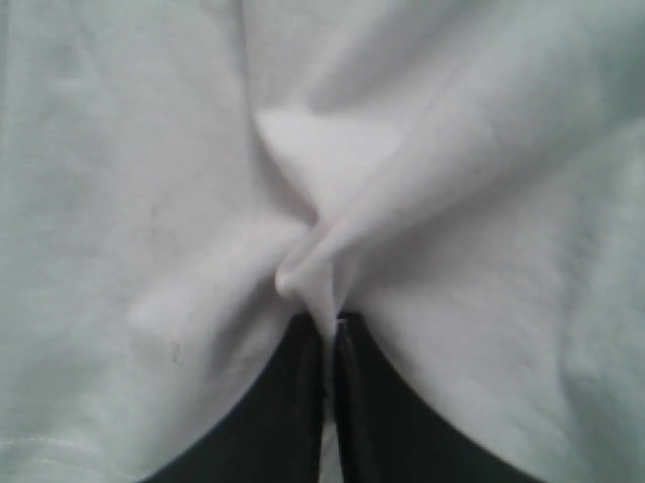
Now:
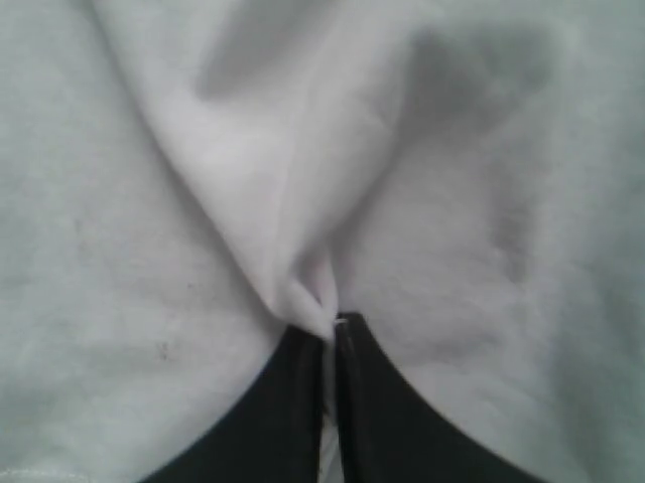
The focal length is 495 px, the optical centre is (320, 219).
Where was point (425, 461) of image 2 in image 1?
on the gripper
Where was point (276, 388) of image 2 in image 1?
on the gripper
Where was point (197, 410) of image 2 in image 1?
hidden
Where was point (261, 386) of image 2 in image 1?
on the gripper
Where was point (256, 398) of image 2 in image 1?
on the gripper
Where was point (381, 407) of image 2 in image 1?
on the gripper
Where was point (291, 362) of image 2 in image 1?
on the gripper
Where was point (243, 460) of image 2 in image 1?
on the gripper
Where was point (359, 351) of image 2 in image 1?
on the gripper
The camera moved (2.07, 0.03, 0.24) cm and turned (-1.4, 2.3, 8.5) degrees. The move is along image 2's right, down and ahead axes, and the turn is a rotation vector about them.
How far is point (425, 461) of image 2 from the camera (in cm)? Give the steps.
Same point in image 1: it moves with the camera, so can't triangulate
Depth ≈ 6.2 cm
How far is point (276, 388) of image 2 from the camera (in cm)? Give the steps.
Same point in image 1: it moves with the camera, so can't triangulate
Depth ≈ 8.3 cm
